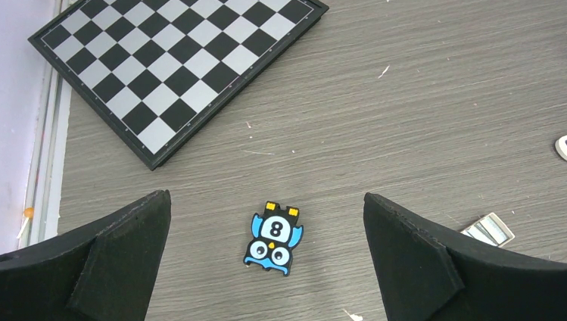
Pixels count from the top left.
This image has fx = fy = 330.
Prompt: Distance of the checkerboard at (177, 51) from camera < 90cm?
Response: Yes

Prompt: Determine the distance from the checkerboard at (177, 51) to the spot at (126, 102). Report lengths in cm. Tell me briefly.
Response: About 9.6cm.

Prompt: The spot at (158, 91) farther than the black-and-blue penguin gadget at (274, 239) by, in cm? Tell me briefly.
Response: Looks like 7.5cm.

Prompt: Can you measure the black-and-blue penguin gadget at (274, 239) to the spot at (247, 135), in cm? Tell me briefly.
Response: I'd say 13.4cm.

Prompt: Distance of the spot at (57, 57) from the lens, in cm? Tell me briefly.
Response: Close to 44.5cm.

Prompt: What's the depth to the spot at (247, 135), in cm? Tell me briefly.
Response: Somewhere near 40.0cm.

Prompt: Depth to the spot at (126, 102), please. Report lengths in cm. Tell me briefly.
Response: It's roughly 40.6cm from the lens.

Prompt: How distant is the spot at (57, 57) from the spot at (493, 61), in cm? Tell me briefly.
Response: Close to 58.1cm.

